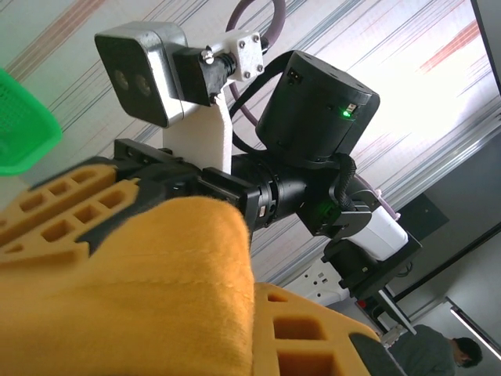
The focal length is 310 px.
<question>Tell me how far the end effector's fingertips are from the orange cloth at (141, 290). Use centimeters. Return JSON.</question>
<answer>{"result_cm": 4.5}</answer>
